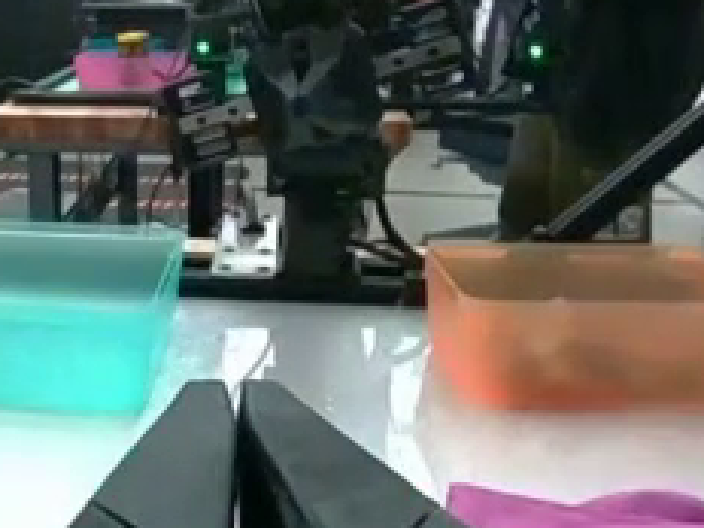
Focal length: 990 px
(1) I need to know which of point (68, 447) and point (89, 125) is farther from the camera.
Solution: Point (89, 125).
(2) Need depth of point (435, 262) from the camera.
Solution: Approx. 66.4 cm.
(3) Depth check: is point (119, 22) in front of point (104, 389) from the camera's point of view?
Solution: No.
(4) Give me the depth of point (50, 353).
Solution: Approx. 54.3 cm.
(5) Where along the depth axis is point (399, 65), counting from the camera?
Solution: Approx. 61.2 cm.
